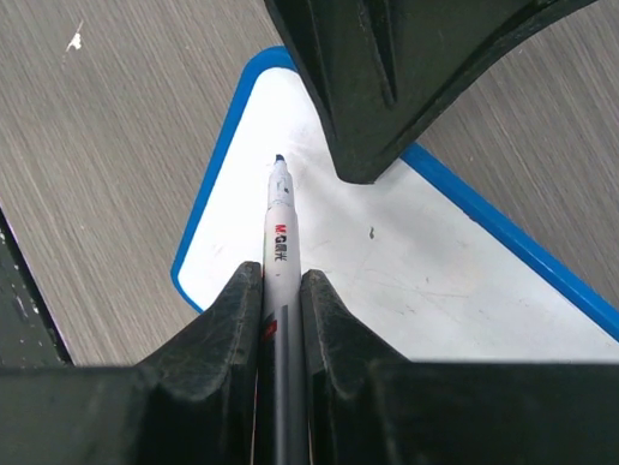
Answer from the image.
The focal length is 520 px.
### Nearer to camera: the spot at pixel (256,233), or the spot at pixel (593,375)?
The spot at pixel (593,375) is closest.

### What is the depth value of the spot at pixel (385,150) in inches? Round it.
Estimated at 6 inches.

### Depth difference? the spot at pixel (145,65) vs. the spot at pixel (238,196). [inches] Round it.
Just about 5 inches.

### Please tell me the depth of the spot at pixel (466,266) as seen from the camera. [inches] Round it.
7 inches.

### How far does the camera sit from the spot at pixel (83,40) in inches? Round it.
That's 14 inches.

